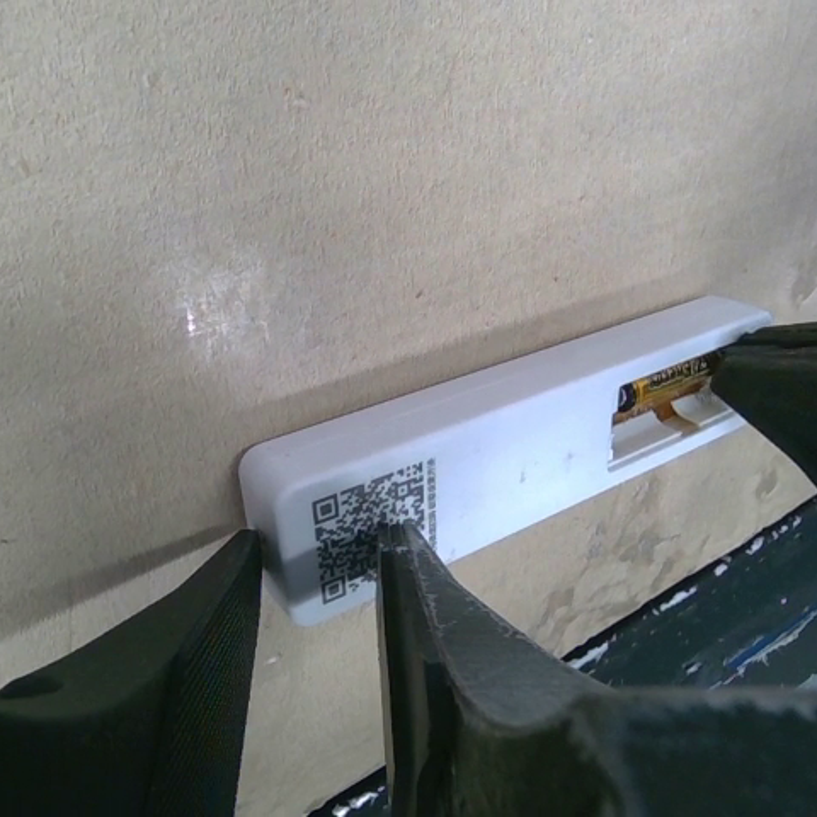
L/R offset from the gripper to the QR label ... Right 0.013 m
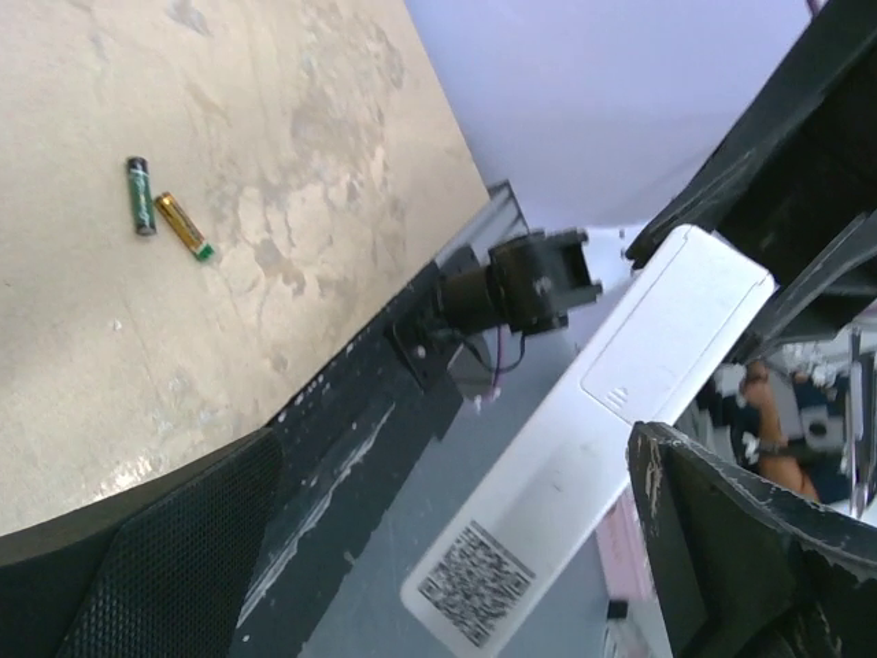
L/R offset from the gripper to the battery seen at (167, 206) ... Left 0.179 m
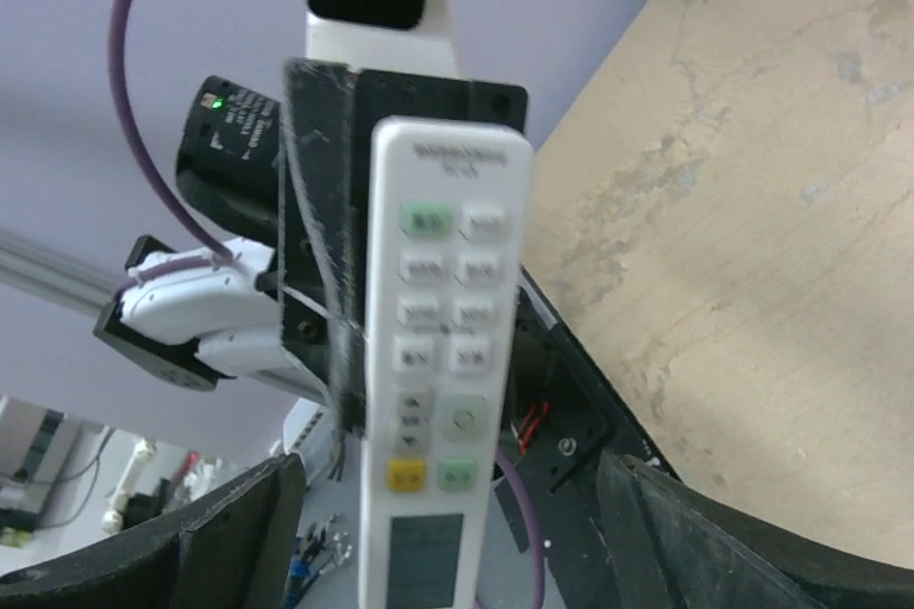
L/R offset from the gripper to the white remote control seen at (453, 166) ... Right 0.001 m
